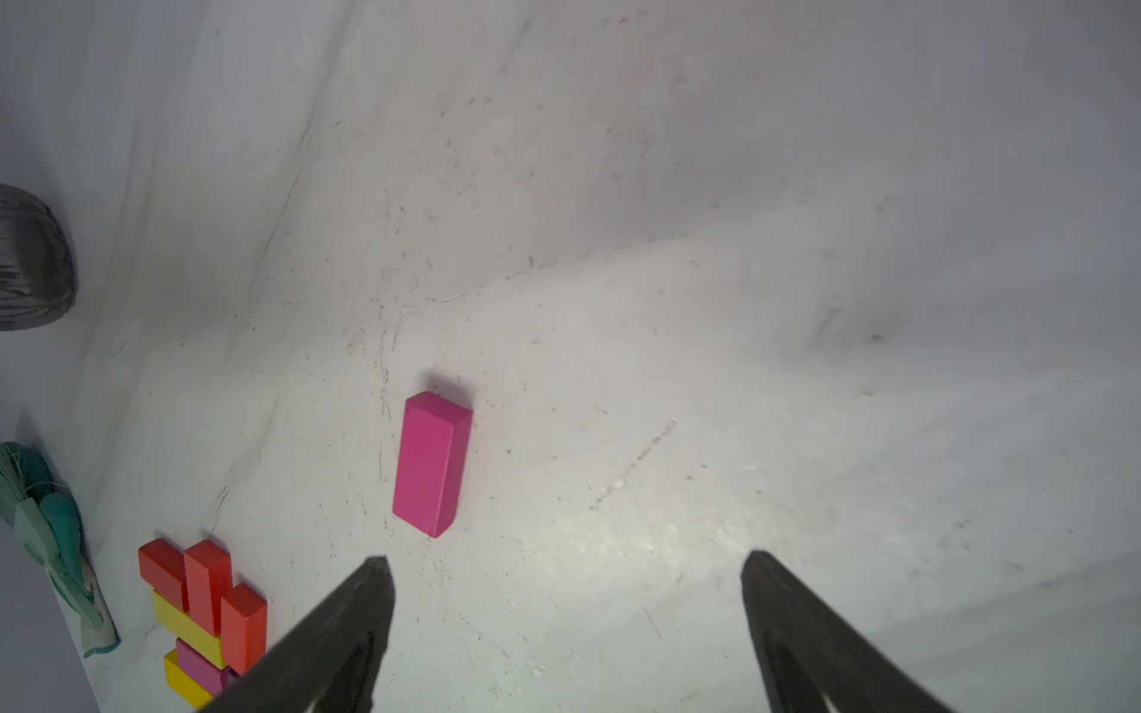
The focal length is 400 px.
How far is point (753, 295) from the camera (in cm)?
13.7
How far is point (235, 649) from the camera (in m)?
0.294
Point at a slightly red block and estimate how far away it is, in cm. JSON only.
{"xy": [160, 560], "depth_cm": 32.2}
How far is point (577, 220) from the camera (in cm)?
15.6
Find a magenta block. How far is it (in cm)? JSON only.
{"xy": [437, 422], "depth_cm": 18.1}
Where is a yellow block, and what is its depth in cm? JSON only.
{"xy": [180, 625], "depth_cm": 32.4}
